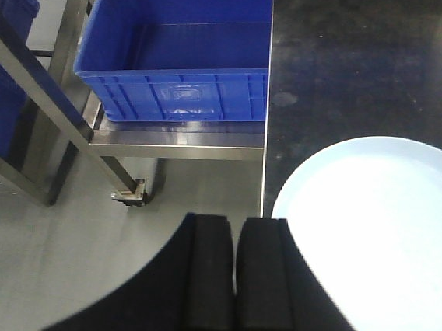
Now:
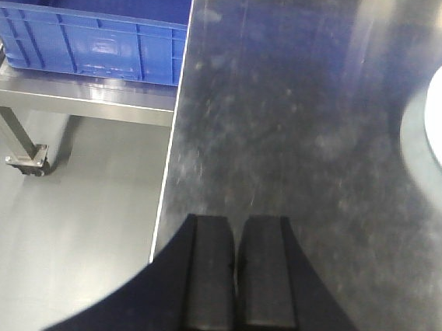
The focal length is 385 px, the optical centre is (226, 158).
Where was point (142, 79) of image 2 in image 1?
[222, 118]
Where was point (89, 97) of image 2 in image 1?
[178, 142]
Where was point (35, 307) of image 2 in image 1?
hidden
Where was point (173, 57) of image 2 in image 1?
[251, 97]
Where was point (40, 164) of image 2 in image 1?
[141, 197]
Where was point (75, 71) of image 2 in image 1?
[163, 118]
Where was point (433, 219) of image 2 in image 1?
out of view
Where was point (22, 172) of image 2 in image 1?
[126, 205]
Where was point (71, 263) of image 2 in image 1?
hidden
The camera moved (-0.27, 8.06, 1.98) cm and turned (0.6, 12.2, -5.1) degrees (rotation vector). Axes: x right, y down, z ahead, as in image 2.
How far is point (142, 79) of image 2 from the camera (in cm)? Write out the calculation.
Same point in image 1: (222, 118)
Lens distortion: small
With the camera's turn undone = (222, 118) rotated by (-0.6, -12.2, 5.1) degrees = (142, 117)
Parallax in y = 117 - 79 = 38 px
Pixels from centre = 117 - 158 = -41 px
Depth = (focal length × move down - pixels from centre × move ahead) / parallax = (385 × 8.06 - (-41) × 1.98) / 38 = (3103.1 - (-81.18)) / 38 = 3184.28 / 38 = 83.8 cm
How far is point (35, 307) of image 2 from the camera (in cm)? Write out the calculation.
Same point in image 1: hidden, so can't triangulate
Estimated depth ≈ 98.8 cm
